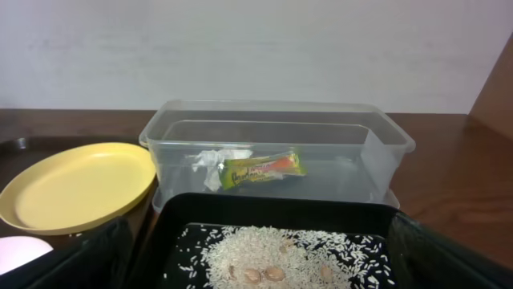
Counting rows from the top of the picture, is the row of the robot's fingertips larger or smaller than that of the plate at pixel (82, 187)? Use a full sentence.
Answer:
The row number is larger for the robot's fingertips.
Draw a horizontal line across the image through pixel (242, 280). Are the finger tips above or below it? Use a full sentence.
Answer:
The finger tips appear above pixel (242, 280) in the image.
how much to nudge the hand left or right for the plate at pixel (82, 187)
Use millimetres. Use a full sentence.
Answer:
In the left-right direction, the plate at pixel (82, 187) is displaced from the claw by 244 mm left.
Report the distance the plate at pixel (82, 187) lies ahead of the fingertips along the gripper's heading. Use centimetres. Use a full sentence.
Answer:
Along the gripper's pointing direction, the plate at pixel (82, 187) lies ahead of the fingertips by 23.2 cm.
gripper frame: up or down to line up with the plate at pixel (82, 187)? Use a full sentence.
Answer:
In gripper coordinates, the vertical direction toward the plate at pixel (82, 187) is down.
